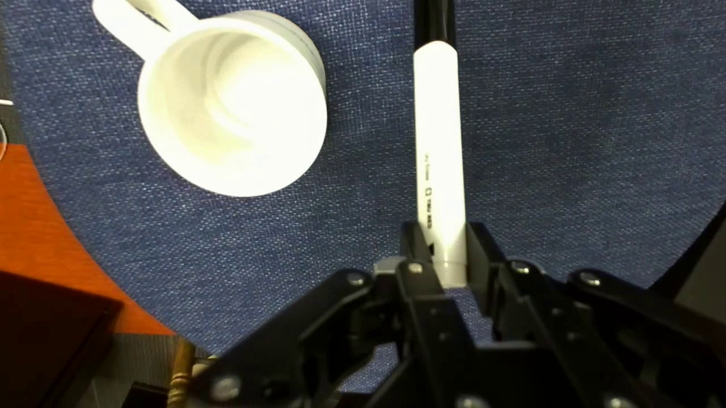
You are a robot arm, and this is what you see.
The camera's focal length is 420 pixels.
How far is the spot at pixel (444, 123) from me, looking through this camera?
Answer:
17.6 centimetres
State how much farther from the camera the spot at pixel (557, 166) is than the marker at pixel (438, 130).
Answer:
18.4 centimetres
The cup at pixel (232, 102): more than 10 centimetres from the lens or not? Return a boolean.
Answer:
true
